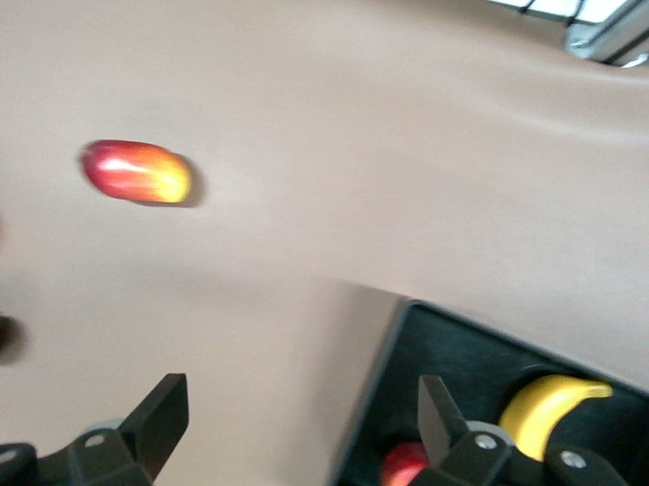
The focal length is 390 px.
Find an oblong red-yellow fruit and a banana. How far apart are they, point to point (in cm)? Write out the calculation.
Oblong red-yellow fruit: pixel (136, 171), depth ≈ 40.5 cm
Banana: pixel (530, 417), depth ≈ 39.2 cm
Offset across the image ≈ 47.4 cm
Depth offset = 40.5 − 39.2 = 1.3 cm
Distance = √(offset across the image² + depth offset²) = √(47.4² + 1.3²) = 47.4 cm
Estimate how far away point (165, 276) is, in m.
0.46
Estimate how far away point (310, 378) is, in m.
0.45
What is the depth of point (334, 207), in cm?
44.2
